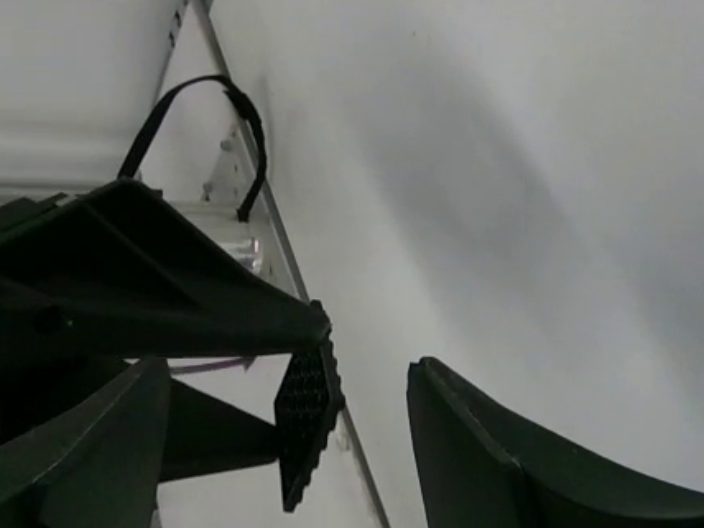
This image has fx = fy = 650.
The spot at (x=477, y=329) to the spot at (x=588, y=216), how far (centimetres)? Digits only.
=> 9.0
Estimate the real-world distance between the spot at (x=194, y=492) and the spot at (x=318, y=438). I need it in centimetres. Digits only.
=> 62.1
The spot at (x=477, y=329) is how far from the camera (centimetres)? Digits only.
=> 35.8
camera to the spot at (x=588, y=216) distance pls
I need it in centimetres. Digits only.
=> 30.0
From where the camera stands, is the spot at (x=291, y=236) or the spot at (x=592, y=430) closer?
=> spot at (x=592, y=430)
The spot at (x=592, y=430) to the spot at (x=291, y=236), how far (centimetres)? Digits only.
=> 30.3
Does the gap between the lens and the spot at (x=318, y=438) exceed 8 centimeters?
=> Yes
